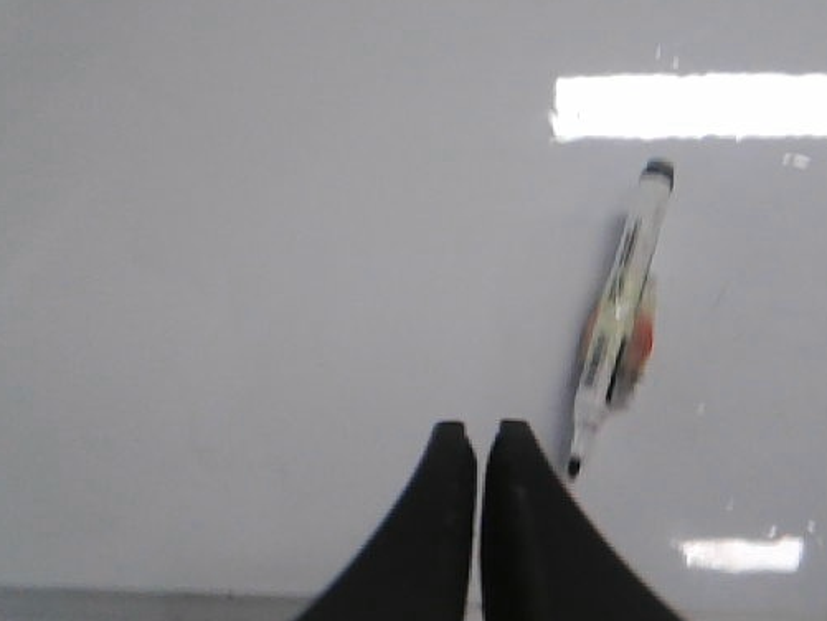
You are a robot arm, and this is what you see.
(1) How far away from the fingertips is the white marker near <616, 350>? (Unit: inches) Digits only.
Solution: 8.9
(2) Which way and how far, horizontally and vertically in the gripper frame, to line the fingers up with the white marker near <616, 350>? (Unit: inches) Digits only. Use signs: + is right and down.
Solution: 2.3, 3.4
